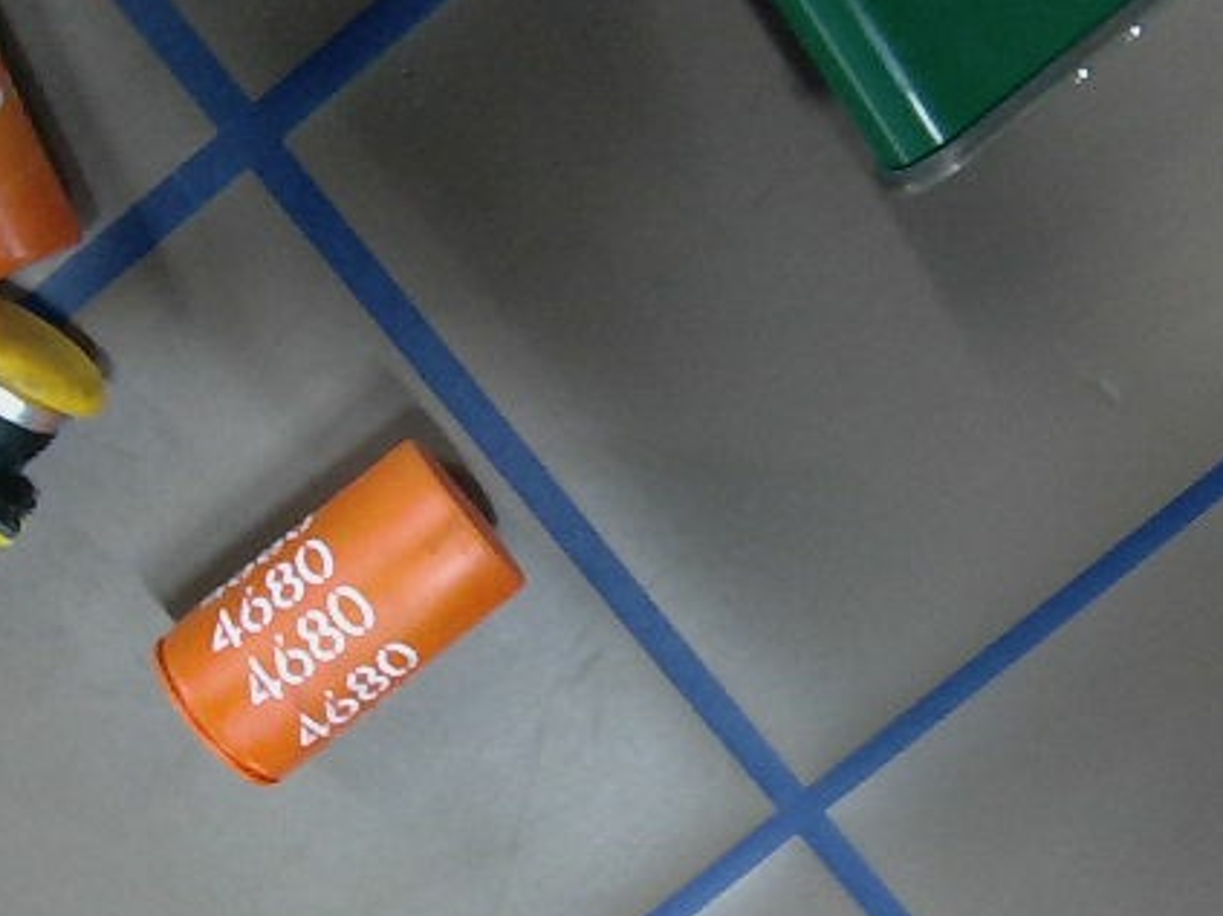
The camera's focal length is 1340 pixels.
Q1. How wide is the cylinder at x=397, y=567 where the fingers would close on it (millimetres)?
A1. 44 millimetres wide.

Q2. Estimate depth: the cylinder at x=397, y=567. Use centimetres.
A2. That's 30.4 centimetres.

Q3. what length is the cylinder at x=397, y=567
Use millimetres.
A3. Probably 82 millimetres.

